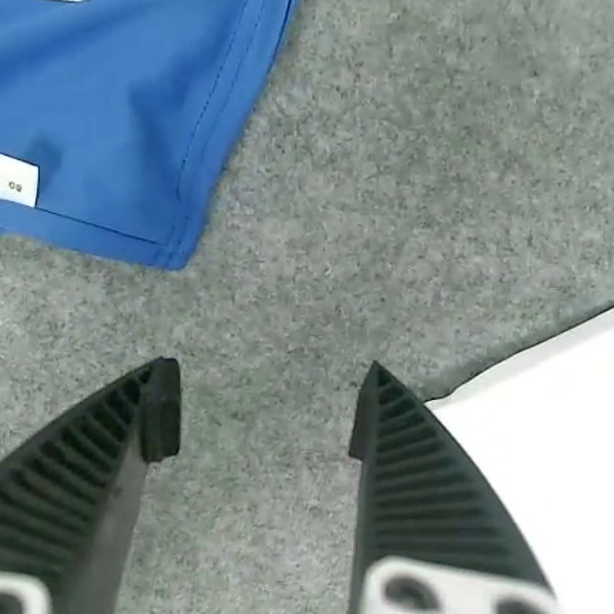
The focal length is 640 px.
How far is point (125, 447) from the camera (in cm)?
10.7
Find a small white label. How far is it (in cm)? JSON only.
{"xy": [16, 175], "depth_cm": 23.7}
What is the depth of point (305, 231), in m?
0.270
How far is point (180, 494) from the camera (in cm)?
28.3
